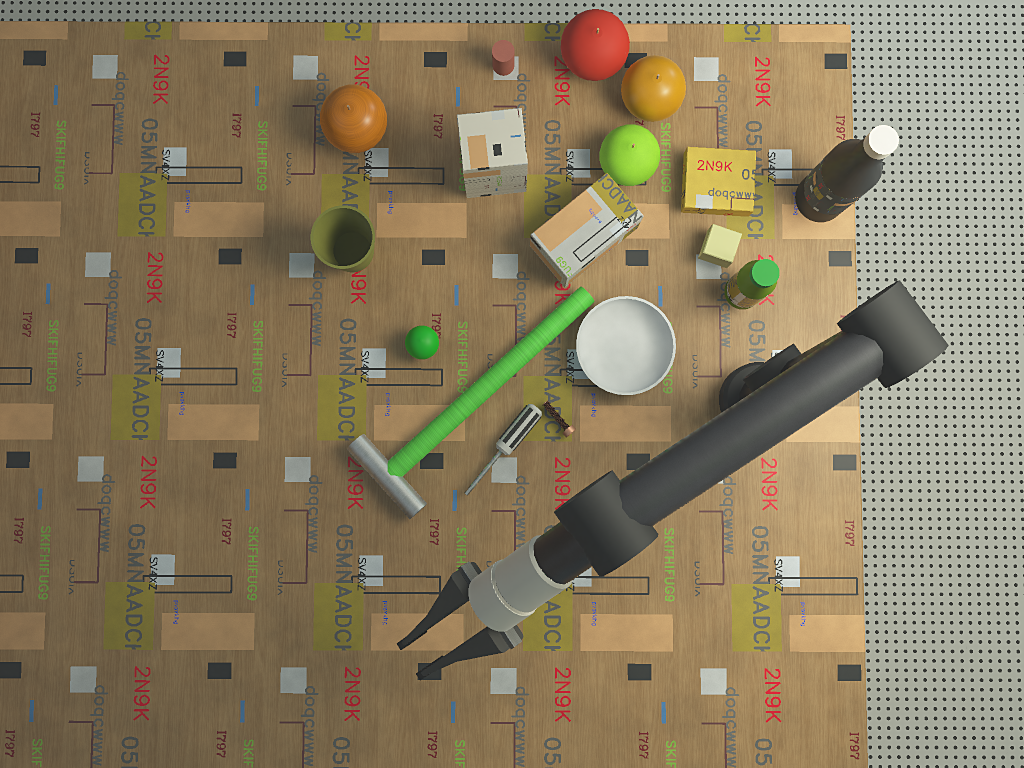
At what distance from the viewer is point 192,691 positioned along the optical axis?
4.260ft

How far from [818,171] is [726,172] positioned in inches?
4.58

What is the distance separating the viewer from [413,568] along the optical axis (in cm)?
131.1

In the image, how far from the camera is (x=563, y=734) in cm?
129.5

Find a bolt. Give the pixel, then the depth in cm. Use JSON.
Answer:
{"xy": [559, 419], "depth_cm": 131.6}

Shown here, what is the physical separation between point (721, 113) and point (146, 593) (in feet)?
2.92

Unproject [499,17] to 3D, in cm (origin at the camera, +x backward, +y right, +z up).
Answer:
(-203.6, -2.3, 66.4)

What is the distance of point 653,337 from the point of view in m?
1.33

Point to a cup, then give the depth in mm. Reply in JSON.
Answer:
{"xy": [344, 238], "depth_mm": 1341}

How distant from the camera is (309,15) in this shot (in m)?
2.04

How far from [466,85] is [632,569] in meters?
0.61

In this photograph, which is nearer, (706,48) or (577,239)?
(577,239)

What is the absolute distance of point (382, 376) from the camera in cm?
133.1

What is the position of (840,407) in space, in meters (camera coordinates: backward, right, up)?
(-1.328, 0.389, -0.028)

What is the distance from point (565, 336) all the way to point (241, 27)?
21.49 inches

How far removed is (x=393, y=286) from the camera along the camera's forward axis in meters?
1.34

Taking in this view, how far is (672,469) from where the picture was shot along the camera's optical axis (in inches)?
38.55
